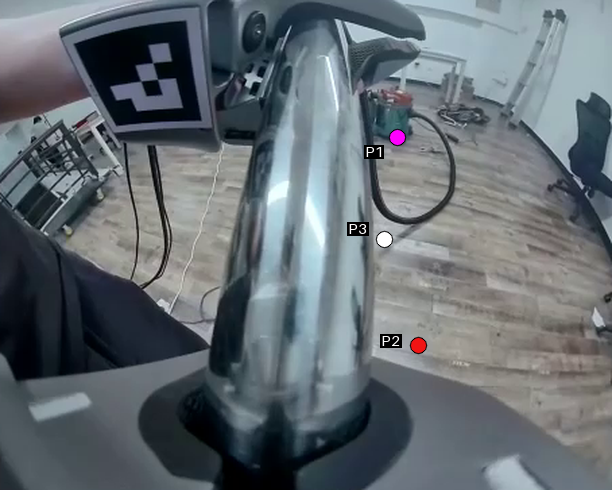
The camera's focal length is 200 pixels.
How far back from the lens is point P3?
I'd say 1.11 meters.
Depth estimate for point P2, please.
It's roughly 0.78 meters from the lens.
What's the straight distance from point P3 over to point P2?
roughly 0.56 meters
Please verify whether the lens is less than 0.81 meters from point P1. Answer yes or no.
no
